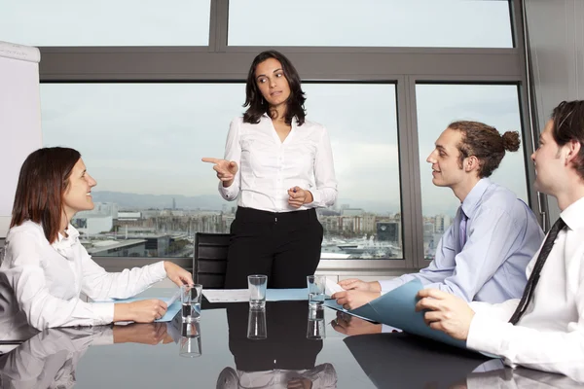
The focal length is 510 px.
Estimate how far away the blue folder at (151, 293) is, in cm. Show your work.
Edges: (92, 302), (181, 302)
Physical span ~ 28.8 cm
Apparent span = 181 - 92 = 89 px
Depth = focal length * physical span / apparent span = 510 * 28.8 / 89 = 165.0 cm
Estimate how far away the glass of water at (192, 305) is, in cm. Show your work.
Edges: (191, 284), (191, 321)
Physical span ~ 9.1 cm
Apparent span = 321 - 284 = 37 px
Depth = focal length * physical span / apparent span = 510 * 9.1 / 37 = 125.4 cm
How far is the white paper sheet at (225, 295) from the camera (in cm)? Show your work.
Edges: (203, 295), (249, 295)
Physical span ~ 15.0 cm
Apparent span = 249 - 203 = 46 px
Depth = focal length * physical span / apparent span = 510 * 15.0 / 46 = 166.3 cm
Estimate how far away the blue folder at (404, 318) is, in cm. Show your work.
Edges: (327, 301), (466, 344)
Physical span ~ 29.1 cm
Apparent span = sqrt((466 - 327)**2 + (344 - 301)**2) = 145 px
Depth = focal length * physical span / apparent span = 510 * 29.1 / 145 = 102.4 cm
